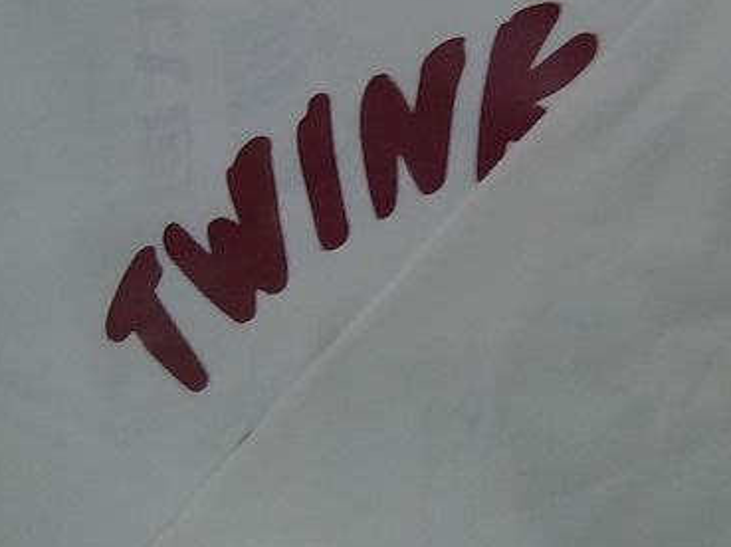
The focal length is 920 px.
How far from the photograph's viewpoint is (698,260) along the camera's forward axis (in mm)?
226

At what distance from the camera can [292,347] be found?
27.6 cm

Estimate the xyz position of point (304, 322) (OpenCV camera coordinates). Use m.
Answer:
(-0.018, 0.015, 0.276)

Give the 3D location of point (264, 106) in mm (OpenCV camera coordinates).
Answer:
(-32, -53, 289)

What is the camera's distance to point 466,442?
0.250 m

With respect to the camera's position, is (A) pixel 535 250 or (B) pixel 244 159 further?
(B) pixel 244 159

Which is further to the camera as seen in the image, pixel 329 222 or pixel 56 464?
pixel 56 464

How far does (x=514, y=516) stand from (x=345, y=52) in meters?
0.144

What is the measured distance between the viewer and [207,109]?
298 mm

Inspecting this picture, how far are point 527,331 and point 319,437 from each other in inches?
2.75

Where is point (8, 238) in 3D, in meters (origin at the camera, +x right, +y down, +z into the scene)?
(-0.125, -0.012, 0.327)

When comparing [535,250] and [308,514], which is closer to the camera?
[535,250]

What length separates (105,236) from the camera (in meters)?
0.310

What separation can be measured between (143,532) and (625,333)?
0.164 meters

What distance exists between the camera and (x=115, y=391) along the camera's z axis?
303 millimetres

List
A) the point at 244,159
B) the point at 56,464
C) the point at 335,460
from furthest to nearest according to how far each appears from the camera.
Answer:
the point at 56,464 → the point at 244,159 → the point at 335,460

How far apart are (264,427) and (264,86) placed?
0.348 feet

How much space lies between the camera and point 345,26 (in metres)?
0.280

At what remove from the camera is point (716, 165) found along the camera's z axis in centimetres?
22.7

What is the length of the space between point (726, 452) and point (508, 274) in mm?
71

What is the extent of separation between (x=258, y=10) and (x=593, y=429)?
0.543 feet

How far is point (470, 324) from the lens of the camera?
0.252 m

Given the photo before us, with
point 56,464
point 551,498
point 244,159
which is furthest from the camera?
point 56,464
